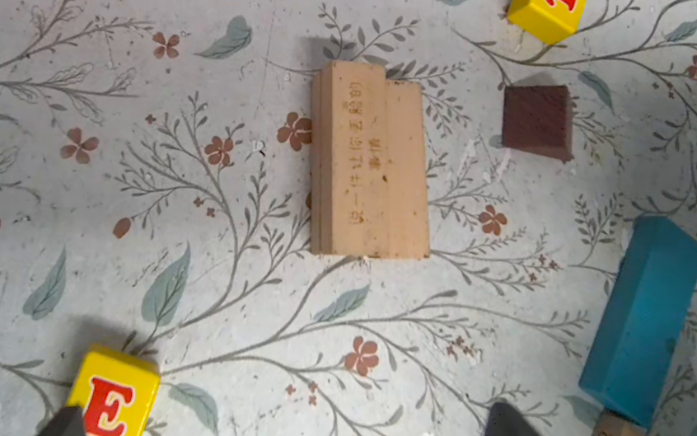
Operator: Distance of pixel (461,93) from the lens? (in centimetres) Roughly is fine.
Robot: 28 cm
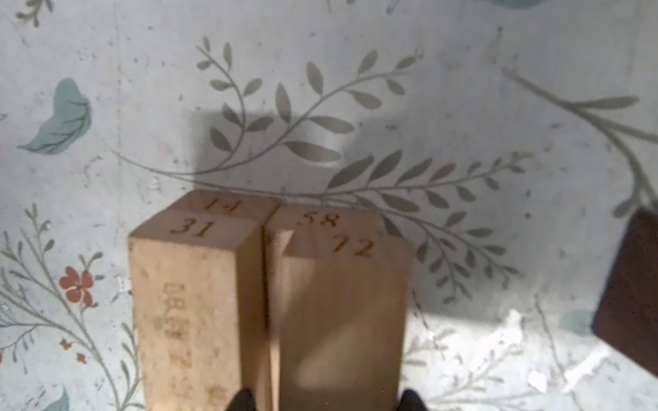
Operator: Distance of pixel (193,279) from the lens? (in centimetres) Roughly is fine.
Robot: 9 cm
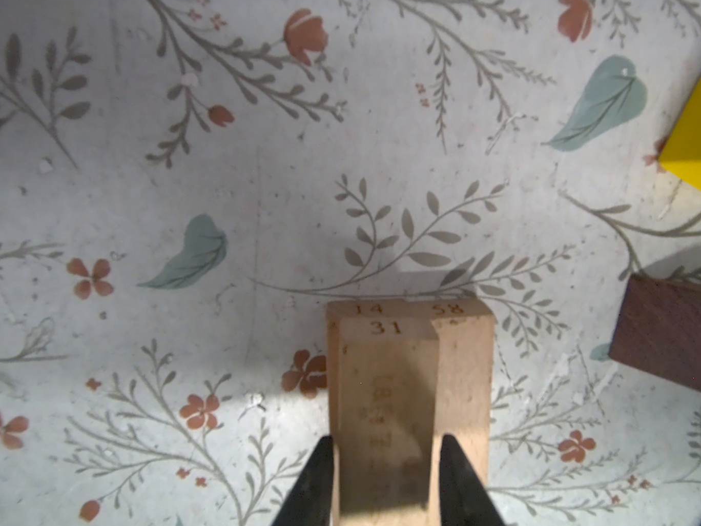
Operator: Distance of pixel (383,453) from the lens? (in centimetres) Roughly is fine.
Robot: 9 cm
